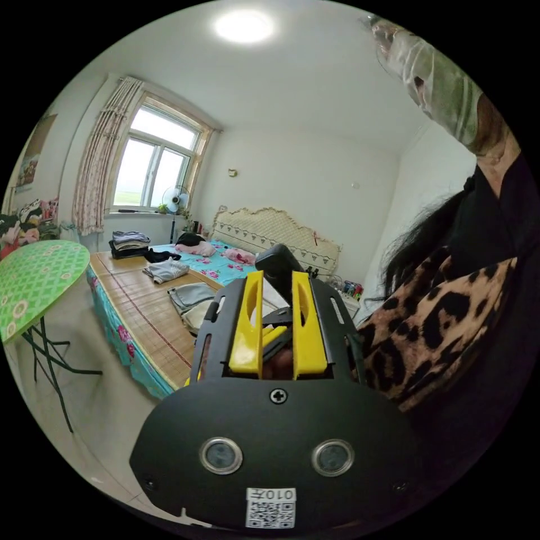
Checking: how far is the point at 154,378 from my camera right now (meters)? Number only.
0.4
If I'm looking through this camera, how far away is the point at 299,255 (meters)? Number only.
2.4
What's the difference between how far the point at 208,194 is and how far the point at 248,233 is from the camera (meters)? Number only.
0.4
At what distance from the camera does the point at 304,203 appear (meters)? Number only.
2.4
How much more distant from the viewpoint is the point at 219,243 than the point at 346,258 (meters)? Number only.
0.4
